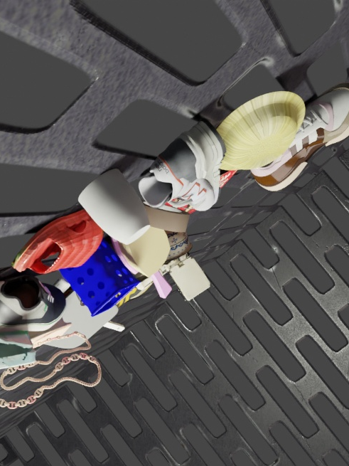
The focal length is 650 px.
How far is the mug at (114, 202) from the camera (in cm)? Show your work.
Endpoints: (93, 180), (140, 237)
True size ~ 10.4 cm
Size in the image = sqrt((140 - 93)**2 + (237 - 180)**2) = 74 px
Distance = focal length * true size / size in the image = 650 * 10.4 / 74 = 91.4 cm
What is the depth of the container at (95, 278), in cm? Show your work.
Endpoints: (59, 270), (140, 281)
True size ~ 13.9 cm
Size in the image = sqrt((140 - 59)**2 + (281 - 270)**2) = 82 px
Distance = focal length * true size / size in the image = 650 * 13.9 / 82 = 110.2 cm
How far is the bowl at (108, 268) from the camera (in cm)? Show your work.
Endpoints: (81, 301), (126, 265)
True size ~ 10.8 cm
Size in the image = sqrt((126 - 81)**2 + (301 - 265)**2) = 58 px
Distance = focal length * true size / size in the image = 650 * 10.8 / 58 = 121.0 cm
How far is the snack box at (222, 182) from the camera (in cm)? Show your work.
Endpoints: (182, 213), (234, 170)
True size ~ 13.5 cm
Size in the image = sqrt((234 - 182)**2 + (213 - 170)**2) = 67 px
Distance = focal length * true size / size in the image = 650 * 13.5 / 67 = 131.0 cm
